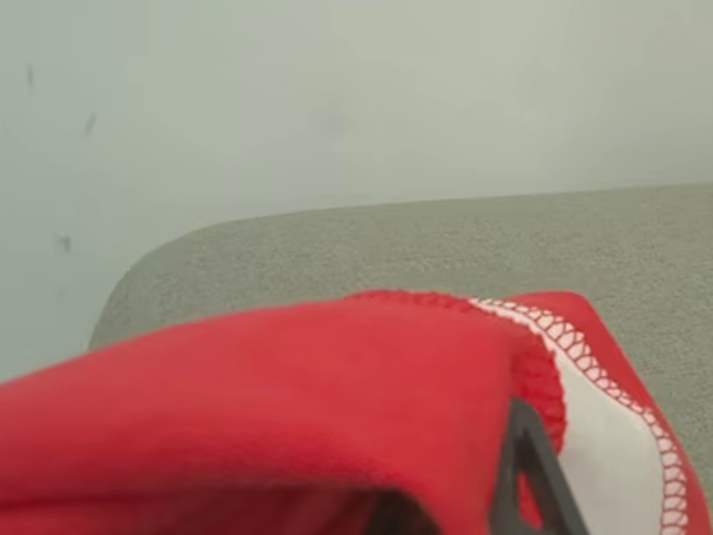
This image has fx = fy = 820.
**Question:** how far away is the spot at (142, 12) from the camera in this shot
(a) 59.9 centimetres
(b) 31.9 centimetres
(c) 210.9 centimetres
(d) 112.4 centimetres
**Answer:** a

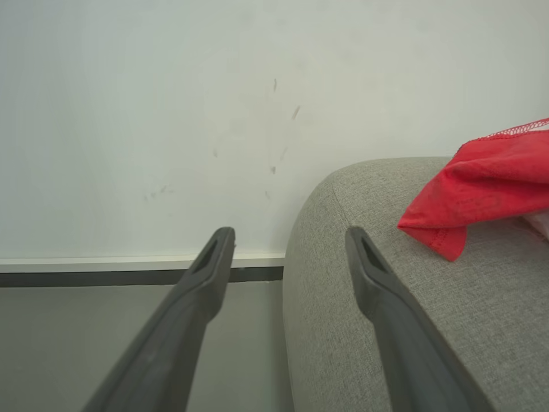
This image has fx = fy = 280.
**Question:** how far away is the spot at (92, 105) from the camera in this shot
(a) 39.6 centimetres
(b) 81.3 centimetres
**Answer:** a

